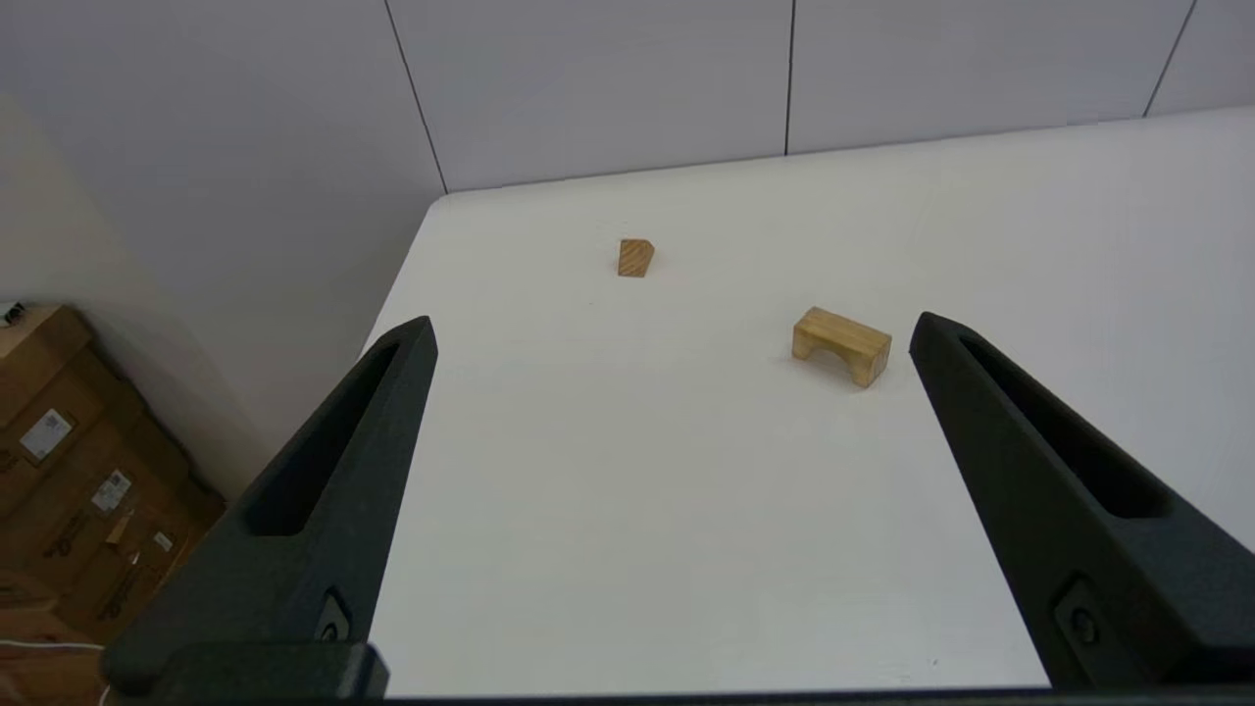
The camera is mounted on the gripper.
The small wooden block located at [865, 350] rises 0.031m from the table.
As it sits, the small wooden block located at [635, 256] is 0.016m tall.
